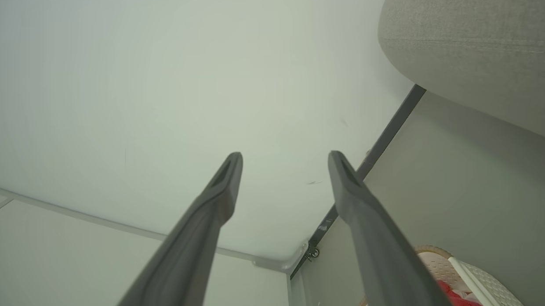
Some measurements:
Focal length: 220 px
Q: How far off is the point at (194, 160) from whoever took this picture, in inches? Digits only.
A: 32.3
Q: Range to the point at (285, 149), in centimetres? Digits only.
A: 80.1
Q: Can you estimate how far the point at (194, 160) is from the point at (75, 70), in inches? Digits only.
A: 17.4
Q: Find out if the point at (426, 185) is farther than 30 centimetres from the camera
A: yes
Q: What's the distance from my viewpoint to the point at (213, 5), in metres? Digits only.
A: 0.600
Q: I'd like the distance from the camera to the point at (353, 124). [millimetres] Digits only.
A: 767
